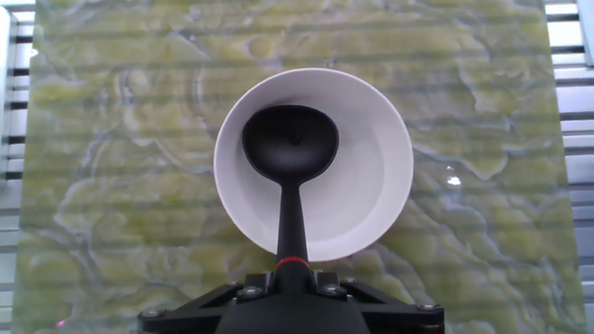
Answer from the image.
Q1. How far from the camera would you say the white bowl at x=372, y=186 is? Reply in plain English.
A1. Relative to the camera, the white bowl at x=372, y=186 sits at a depth of 0.432 m.

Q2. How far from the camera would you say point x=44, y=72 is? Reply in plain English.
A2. Relative to the camera, point x=44, y=72 sits at a depth of 0.482 m.

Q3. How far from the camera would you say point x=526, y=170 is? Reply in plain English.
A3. Relative to the camera, point x=526, y=170 sits at a depth of 0.466 m.

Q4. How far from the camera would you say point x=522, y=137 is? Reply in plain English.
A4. Relative to the camera, point x=522, y=137 sits at a depth of 0.471 m.

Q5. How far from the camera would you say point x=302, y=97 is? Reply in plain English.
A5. Relative to the camera, point x=302, y=97 sits at a depth of 0.429 m.

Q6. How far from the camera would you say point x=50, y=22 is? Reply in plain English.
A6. Relative to the camera, point x=50, y=22 sits at a depth of 0.492 m.

